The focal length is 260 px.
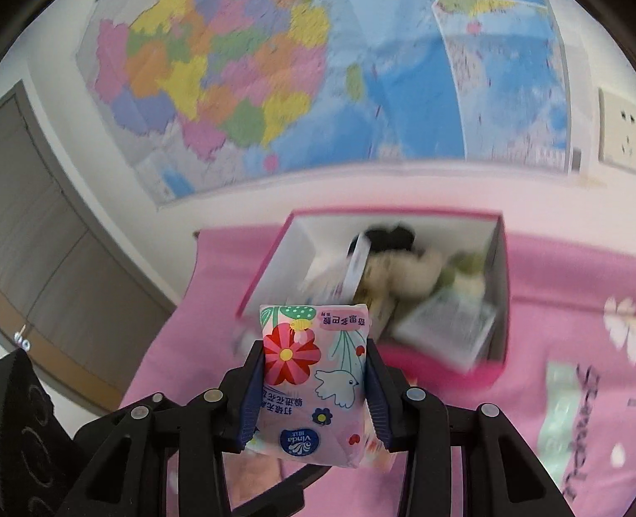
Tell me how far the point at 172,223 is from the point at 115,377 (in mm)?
1125

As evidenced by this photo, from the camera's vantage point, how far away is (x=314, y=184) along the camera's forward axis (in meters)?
0.37

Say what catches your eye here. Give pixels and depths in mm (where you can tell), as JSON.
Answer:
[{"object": "wall map", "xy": [271, 71], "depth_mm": 258}, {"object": "pink-rimmed white box", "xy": [288, 254], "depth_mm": 368}, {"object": "pink printed cloth", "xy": [562, 288]}, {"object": "grey cabinet", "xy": [30, 221]}, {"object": "pink flowered tissue pack", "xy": [313, 384], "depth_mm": 91}]

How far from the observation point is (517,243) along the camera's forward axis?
0.25m

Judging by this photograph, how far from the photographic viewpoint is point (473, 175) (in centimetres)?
24.8

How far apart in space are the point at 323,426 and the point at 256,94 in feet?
1.20

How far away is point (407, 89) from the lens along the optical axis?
8.55 inches

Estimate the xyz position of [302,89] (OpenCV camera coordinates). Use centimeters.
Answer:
(-1.8, -20.8, 26.6)

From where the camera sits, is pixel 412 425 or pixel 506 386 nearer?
pixel 412 425

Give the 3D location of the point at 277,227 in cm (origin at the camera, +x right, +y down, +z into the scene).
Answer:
(-7.2, -5.6, 45.8)

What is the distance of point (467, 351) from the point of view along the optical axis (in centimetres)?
15.7

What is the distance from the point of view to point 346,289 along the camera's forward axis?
0.26m

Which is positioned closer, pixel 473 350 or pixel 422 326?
pixel 473 350

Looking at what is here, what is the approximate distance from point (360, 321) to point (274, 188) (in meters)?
0.35

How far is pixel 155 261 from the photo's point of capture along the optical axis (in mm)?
1105

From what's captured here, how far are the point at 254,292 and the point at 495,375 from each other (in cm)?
27.6

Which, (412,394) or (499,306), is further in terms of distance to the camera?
(499,306)

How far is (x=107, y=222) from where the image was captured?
1.02m
